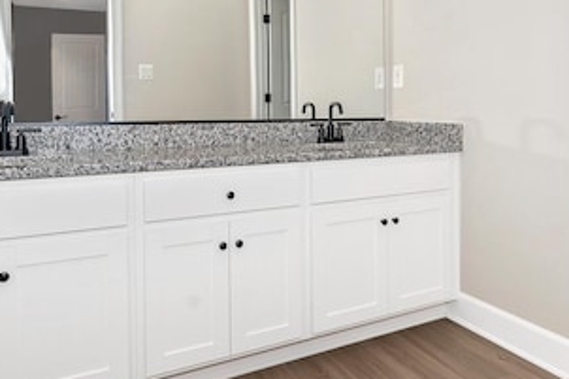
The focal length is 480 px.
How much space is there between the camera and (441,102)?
2.33 meters

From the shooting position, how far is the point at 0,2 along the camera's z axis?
1850 mm

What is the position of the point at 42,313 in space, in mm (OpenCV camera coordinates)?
(-728, 359, 1599)

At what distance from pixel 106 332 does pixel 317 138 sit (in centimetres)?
130

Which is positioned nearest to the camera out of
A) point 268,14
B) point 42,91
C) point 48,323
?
point 48,323

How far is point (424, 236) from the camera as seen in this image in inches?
89.1

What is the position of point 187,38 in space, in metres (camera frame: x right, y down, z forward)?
(-0.44, -0.71, 2.18)

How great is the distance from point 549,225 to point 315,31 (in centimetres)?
145

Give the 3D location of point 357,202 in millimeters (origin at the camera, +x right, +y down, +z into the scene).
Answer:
(320, 42, 2074)

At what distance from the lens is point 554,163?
181 cm

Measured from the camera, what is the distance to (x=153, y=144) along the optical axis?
84.7 inches

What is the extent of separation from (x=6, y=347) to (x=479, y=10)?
217 centimetres

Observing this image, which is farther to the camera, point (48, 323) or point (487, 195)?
point (487, 195)

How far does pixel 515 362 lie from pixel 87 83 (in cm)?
209

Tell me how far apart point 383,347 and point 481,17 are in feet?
5.01

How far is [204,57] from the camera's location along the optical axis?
222 centimetres

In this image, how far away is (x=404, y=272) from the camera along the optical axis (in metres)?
2.23

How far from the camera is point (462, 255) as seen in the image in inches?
92.1

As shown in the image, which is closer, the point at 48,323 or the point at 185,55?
the point at 48,323

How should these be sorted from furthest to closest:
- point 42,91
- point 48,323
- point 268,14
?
point 268,14, point 42,91, point 48,323

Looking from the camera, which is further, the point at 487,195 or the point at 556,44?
the point at 487,195

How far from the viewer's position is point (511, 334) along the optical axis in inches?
82.4

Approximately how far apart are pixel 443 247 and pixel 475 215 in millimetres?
218
